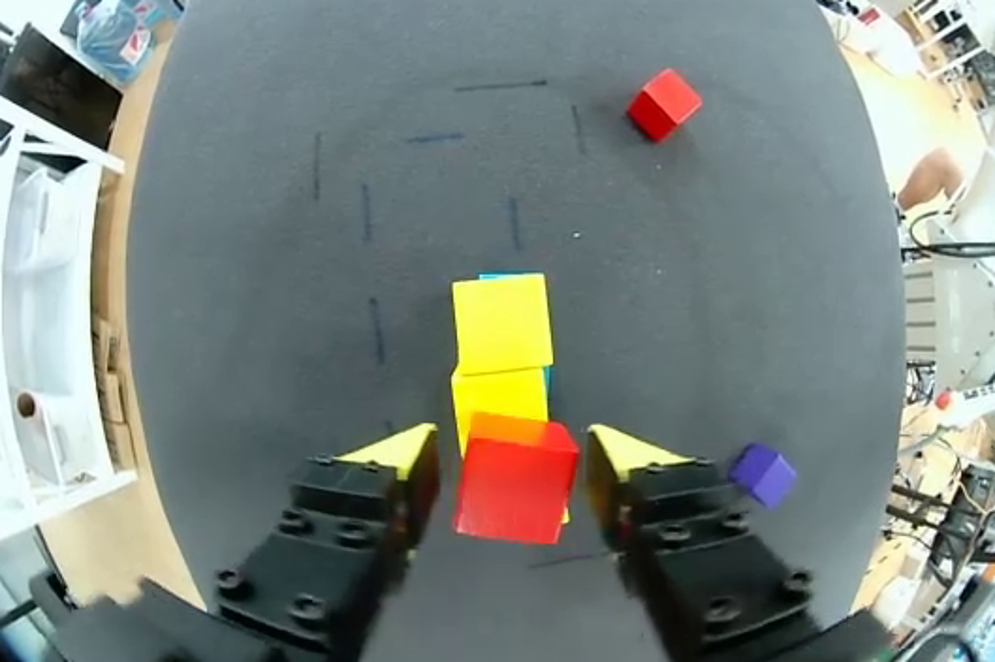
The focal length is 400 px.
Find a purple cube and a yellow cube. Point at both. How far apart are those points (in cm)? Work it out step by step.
Purple cube: at (762, 471), depth ≈ 19.2 cm
Yellow cube: at (503, 328), depth ≈ 12.8 cm
Gap in the image plane ≈ 19.3 cm
Depth gap = 19.2 - 12.8 = 6.4 cm
Straight-line distance = √(gap in the image plane² + depth gap²) = √(19.3² + 6.4²) = 20.3 cm
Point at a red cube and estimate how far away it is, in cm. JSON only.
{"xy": [666, 102], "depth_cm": 20.2}
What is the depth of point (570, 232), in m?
0.22
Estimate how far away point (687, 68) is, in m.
0.24
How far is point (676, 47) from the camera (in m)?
0.24
